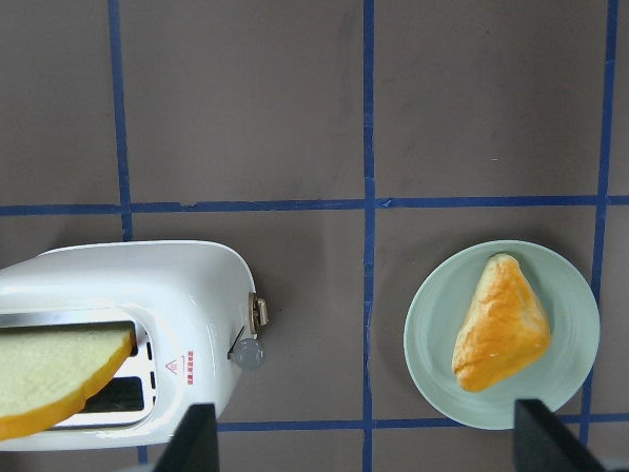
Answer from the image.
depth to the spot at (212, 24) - 466 mm
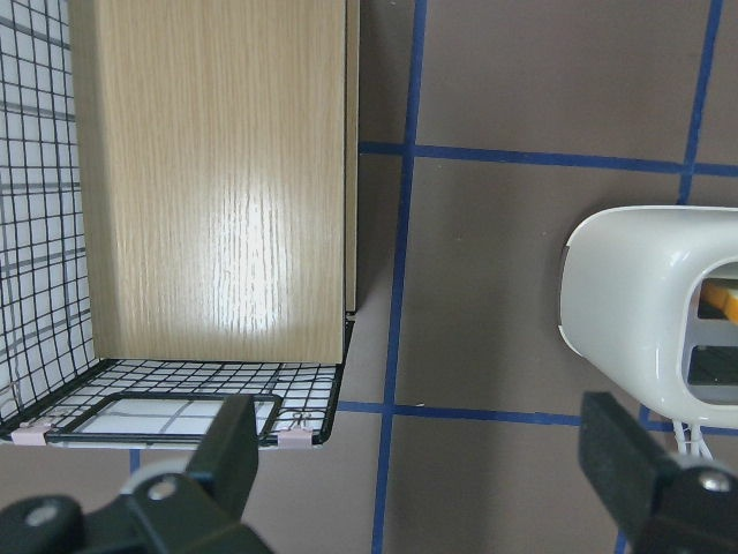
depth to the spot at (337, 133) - 404 mm
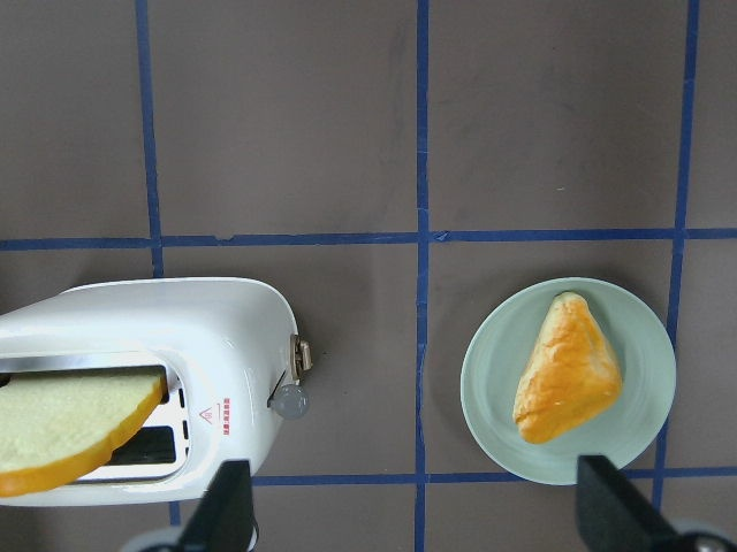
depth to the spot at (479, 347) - 497 mm
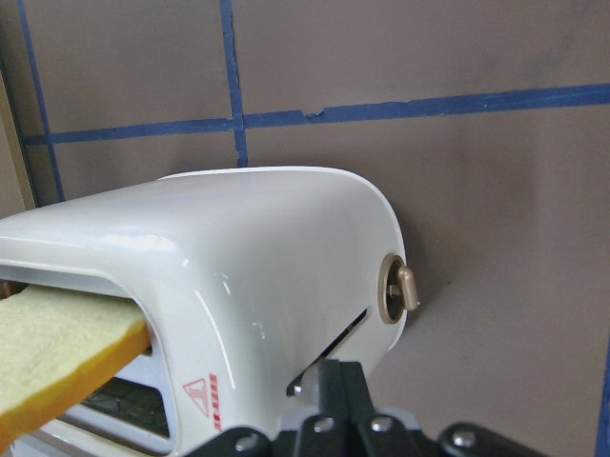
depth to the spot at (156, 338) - 179 mm
